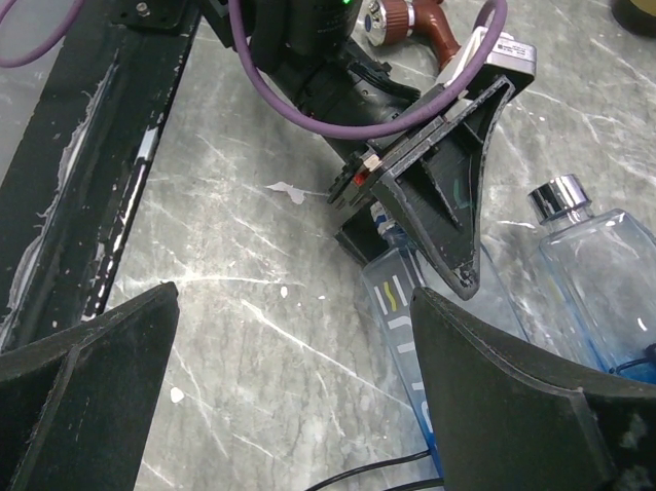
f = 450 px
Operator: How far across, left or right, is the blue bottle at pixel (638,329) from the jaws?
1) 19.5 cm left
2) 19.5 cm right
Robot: 2) 19.5 cm right
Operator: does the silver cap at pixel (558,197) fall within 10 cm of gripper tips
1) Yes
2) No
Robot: 2) No
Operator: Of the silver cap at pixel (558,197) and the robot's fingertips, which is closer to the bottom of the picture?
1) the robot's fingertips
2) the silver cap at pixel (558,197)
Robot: 1) the robot's fingertips
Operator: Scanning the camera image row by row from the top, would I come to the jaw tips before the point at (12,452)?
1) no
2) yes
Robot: 2) yes
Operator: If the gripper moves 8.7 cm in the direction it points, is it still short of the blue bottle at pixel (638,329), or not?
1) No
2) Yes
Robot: 1) No
